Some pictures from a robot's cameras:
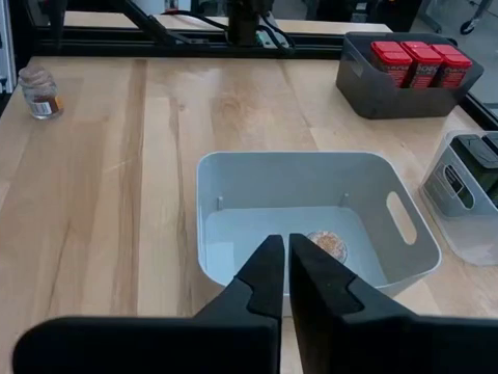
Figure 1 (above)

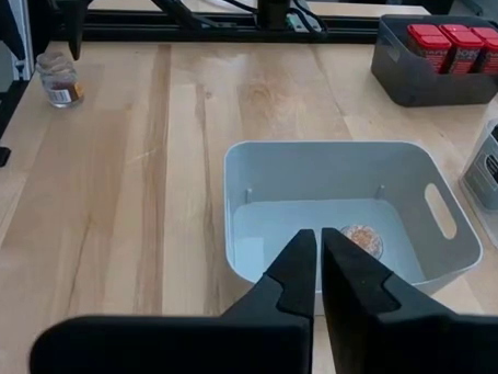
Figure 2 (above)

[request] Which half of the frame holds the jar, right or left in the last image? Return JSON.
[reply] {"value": "left"}
